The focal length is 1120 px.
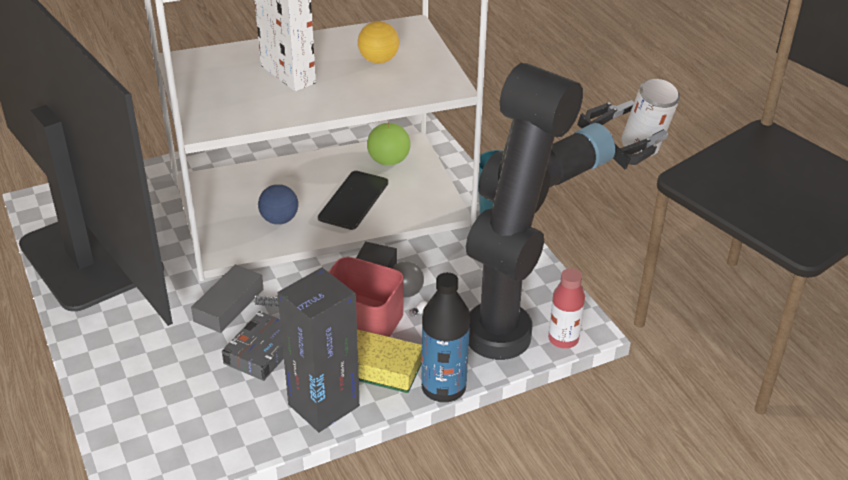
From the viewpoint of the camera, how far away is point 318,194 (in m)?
1.924

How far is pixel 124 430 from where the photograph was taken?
1.533 metres

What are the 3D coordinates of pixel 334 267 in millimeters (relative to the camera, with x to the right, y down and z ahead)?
(-135, 42, 1691)

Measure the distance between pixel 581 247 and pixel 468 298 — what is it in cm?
141.6

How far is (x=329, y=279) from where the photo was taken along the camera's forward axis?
1.454 meters

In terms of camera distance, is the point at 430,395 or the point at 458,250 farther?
the point at 458,250

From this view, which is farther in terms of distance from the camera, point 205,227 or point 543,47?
point 543,47

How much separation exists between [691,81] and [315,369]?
8.726ft

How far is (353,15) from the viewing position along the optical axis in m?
4.125

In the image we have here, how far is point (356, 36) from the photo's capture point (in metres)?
1.861

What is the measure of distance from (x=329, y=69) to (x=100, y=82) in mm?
472

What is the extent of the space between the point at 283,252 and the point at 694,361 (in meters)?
1.353

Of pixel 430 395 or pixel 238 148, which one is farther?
pixel 238 148

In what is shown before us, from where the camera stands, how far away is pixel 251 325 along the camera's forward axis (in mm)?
1654

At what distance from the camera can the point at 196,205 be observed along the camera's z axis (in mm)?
1897

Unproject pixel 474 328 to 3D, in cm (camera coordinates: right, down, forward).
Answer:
(7.4, 13.0, 164.6)

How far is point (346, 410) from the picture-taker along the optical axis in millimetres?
1553

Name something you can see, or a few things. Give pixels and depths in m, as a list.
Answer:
- phone [353,200]: 1.899 m
- ball [378,42]: 1.747 m
